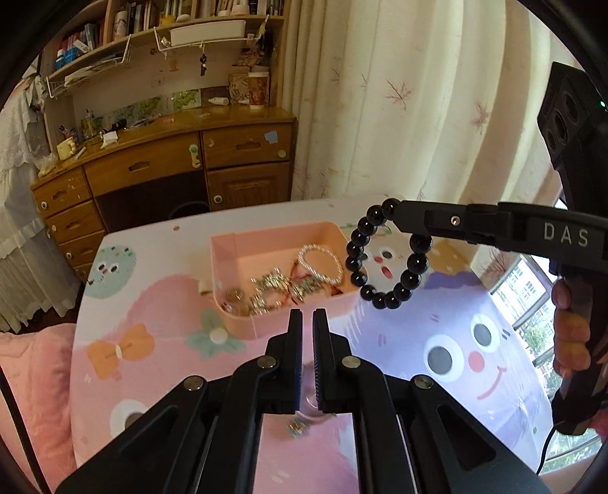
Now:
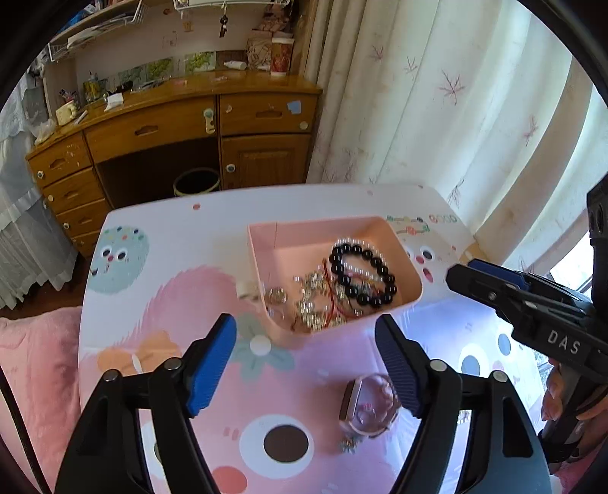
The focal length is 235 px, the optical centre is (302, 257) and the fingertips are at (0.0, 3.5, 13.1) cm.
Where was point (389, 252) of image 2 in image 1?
[341, 253]
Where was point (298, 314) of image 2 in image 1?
[251, 308]
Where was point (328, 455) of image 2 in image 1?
[278, 440]
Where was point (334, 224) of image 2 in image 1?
[285, 231]
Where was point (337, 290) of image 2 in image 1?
[290, 288]
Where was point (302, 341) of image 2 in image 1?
[252, 332]
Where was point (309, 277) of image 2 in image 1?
[264, 278]
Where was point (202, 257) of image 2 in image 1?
[178, 267]
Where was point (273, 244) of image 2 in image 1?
[234, 252]
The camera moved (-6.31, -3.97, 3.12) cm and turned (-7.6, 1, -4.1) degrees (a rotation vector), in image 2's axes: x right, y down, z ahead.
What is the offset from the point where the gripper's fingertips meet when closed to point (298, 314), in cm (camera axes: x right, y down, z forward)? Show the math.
Match in image 1: (251, 308)
Lens distortion: small
Corrected for the turn = (251, 308) rotated by (7.6, -1, 4.1) degrees = (245, 272)
Shift in x = 245 − 298 = -53 px
Pixels from centre = 245 − 302 = -57 px
Depth = (focal length × move right − pixels from centre × move ahead) / shift = (235 × (-6.31) − (-57) × 3.12) / (-53) = (-1482.85 − (-177.84)) / (-53) = -1305.01 / (-53) = 24.6 cm
Right of the camera = (x − centre x) × depth / focal length = (298 − 302) × 24.6 / 235 = -0.4 cm
Down from the camera = (y − centre y) × depth / focal length = (314 − 257) × 24.6 / 235 = 6.0 cm
From the fingertips = (right, down, depth) − fingertips = (-0.4, 6.0, 24.6) − (0.0, 3.5, 13.1) = (-0.4, 2.5, 11.5) cm
Is that point where the fingertips would close? no
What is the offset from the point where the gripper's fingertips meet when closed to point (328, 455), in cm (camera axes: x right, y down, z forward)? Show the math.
Match in image 1: (278, 440)
Lens distortion: too large to triangulate
Depth ≈ 16.1 cm
Right of the camera ≈ 2.5 cm
Down from the camera ≈ 18.7 cm
From the fingertips = (right, down, depth) − fingertips = (2.5, 18.7, 16.1) − (0.0, 3.5, 13.1) = (2.5, 15.2, 3.0) cm
Is that point where the fingertips would close? no
